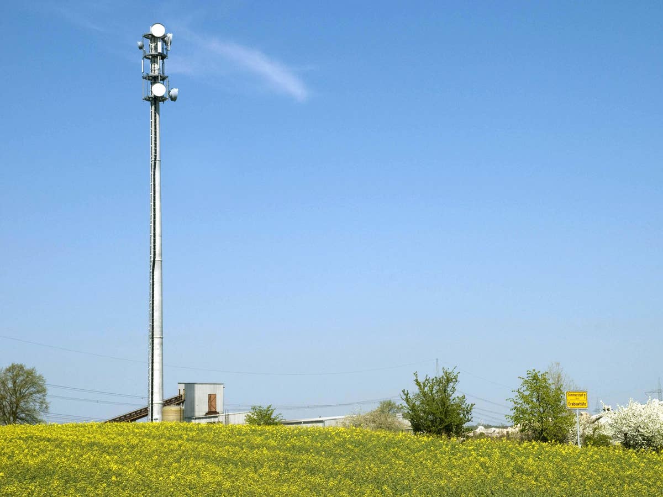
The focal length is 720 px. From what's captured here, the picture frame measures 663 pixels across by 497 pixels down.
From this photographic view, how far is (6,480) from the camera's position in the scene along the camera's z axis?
16641 mm

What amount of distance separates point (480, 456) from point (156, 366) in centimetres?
2027

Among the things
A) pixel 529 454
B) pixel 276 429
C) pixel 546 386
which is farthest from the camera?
pixel 546 386

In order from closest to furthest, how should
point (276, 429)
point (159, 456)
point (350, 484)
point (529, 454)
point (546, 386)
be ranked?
point (350, 484) → point (159, 456) → point (529, 454) → point (276, 429) → point (546, 386)

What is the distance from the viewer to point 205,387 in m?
48.7

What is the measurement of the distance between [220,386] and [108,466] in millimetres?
32882

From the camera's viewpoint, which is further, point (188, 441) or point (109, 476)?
point (188, 441)

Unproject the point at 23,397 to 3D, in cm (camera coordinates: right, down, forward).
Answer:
(-2655, 1288, 6181)

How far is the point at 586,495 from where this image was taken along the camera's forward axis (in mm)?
16844

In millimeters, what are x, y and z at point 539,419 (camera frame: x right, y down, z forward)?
(10607, 8748, 36562)

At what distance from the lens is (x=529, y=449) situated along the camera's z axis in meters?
25.0

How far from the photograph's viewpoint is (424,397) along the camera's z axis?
3694cm

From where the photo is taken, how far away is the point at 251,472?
1817 centimetres

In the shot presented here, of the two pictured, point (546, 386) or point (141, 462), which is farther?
point (546, 386)

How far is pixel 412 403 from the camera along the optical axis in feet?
121

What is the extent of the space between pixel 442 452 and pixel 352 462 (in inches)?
177

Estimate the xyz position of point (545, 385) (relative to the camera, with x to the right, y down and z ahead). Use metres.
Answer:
(11.03, 7.06, 37.03)

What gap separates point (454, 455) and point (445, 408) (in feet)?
42.8

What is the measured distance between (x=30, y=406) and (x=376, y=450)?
156 feet

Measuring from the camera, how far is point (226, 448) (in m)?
22.0

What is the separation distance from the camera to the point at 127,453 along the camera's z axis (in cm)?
2083

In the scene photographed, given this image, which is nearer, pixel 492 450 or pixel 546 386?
pixel 492 450

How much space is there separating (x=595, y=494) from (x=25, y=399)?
5601 centimetres
